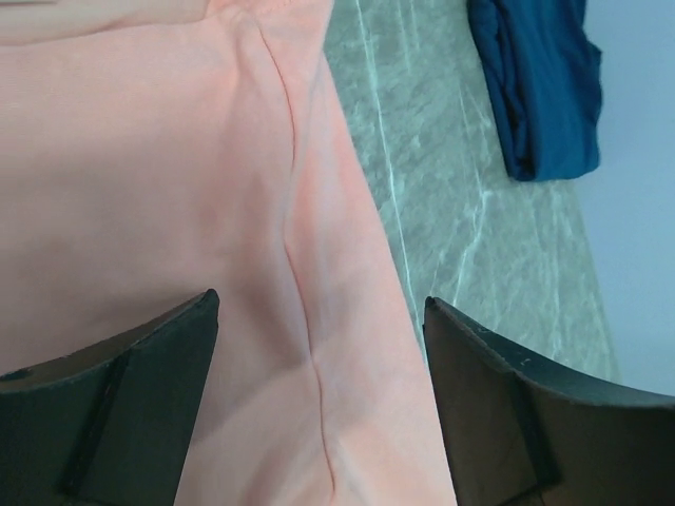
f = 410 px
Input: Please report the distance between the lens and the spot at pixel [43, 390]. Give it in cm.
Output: around 6 cm
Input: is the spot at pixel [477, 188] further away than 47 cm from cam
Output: no
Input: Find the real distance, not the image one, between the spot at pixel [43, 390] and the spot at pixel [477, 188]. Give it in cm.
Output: around 32 cm
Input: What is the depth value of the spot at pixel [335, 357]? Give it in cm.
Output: around 21 cm
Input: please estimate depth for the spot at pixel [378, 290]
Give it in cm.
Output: around 23 cm
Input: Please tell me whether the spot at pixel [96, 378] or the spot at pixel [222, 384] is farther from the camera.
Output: the spot at pixel [222, 384]
